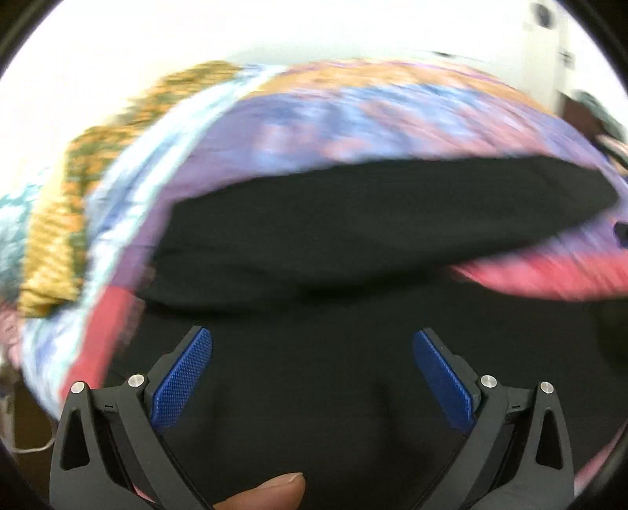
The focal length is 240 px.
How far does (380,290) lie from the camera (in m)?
0.190

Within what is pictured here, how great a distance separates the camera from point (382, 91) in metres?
0.541

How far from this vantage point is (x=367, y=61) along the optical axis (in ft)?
3.011

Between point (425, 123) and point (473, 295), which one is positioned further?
point (425, 123)

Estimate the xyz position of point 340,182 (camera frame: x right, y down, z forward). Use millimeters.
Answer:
(36, -95, 286)

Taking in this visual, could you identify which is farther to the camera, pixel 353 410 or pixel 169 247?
pixel 169 247

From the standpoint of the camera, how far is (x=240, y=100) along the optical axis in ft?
2.161

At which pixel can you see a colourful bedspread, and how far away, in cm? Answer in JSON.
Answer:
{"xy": [314, 114], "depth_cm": 46.9}

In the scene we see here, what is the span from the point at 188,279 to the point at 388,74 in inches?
37.83

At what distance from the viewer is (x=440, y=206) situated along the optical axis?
218mm

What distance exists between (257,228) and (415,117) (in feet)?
1.332

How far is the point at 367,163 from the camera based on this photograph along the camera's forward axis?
0.308 meters

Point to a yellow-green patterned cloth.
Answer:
(63, 219)

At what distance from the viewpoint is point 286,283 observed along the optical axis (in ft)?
0.668

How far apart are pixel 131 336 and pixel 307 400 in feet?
0.665

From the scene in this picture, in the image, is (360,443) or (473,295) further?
(473,295)

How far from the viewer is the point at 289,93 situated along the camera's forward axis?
0.619 m

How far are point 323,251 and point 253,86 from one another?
96.8 cm

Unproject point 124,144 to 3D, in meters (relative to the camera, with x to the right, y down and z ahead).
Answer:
(-0.499, -0.309, 0.451)
